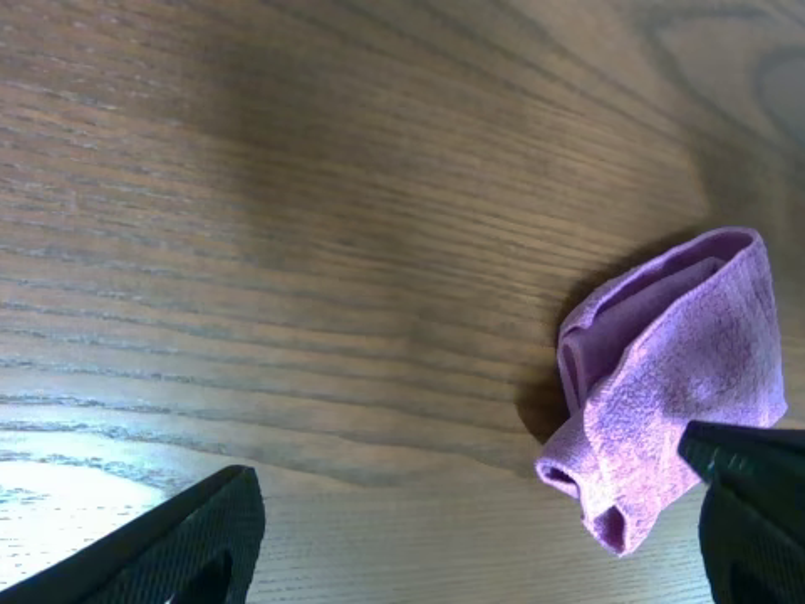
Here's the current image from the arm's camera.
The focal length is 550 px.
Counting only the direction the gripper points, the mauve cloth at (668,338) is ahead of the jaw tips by 15.7cm.
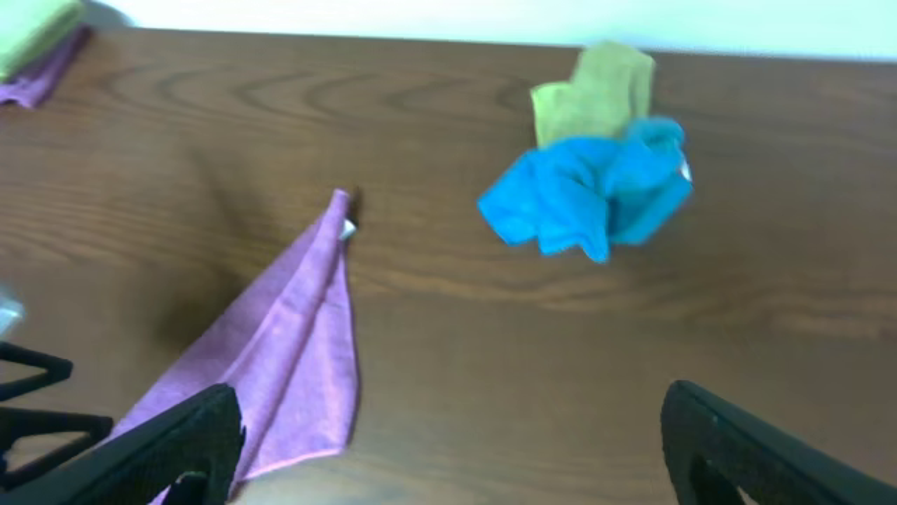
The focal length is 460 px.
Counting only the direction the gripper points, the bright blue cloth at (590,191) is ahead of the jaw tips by 35.1cm.
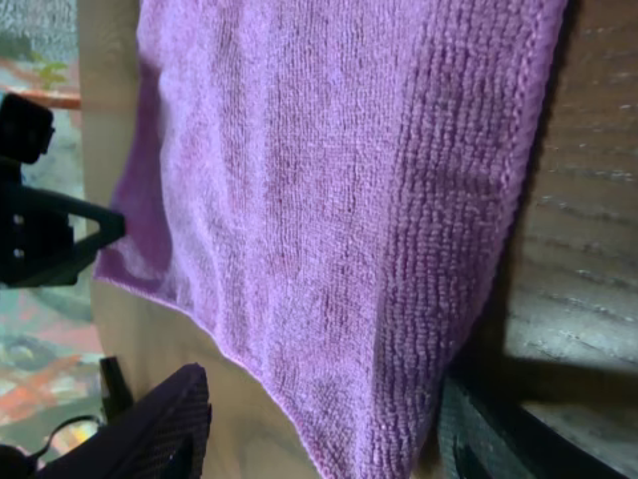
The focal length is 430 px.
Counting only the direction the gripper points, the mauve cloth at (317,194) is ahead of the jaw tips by 5.3cm.
